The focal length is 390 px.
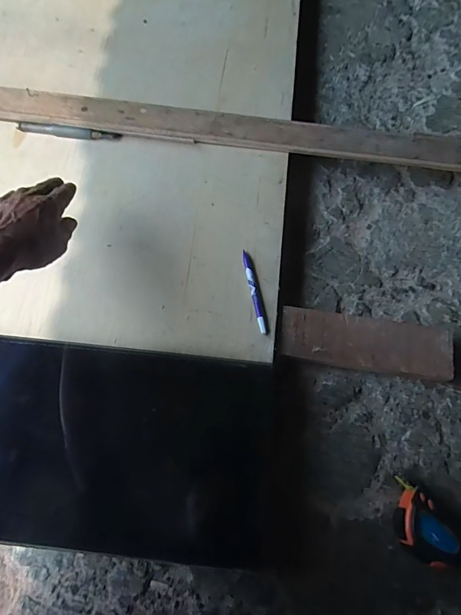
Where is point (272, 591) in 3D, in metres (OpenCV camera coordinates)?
(0.053, 0.355, 0.475)

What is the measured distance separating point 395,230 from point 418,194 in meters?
0.09

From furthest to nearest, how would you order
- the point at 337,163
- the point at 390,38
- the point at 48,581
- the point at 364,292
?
the point at 390,38
the point at 337,163
the point at 364,292
the point at 48,581

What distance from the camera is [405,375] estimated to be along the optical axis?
1.797 ft

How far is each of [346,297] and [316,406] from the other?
0.18 meters

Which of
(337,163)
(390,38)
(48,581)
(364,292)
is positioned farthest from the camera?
(390,38)

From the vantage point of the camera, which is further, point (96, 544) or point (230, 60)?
point (230, 60)

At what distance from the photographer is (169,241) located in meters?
0.58

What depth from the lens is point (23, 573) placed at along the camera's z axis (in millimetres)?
473

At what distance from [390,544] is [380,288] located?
0.36m

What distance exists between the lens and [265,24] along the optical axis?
72.8 centimetres

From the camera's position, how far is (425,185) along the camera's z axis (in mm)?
691

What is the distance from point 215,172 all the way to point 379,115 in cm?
35.9

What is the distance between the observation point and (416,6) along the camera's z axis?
2.727 feet

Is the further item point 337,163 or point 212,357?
point 337,163

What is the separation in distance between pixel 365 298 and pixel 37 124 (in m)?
0.60

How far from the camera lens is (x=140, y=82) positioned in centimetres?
67.3

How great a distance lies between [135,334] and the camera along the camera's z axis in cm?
53.4

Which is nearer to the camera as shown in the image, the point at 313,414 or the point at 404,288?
the point at 313,414

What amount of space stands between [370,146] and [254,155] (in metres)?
0.18

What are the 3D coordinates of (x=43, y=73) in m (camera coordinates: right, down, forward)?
(-0.323, -0.401, 0.674)

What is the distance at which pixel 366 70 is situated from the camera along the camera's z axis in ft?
2.55

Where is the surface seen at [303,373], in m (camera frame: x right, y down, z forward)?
(0.104, 0.095, 0.556)
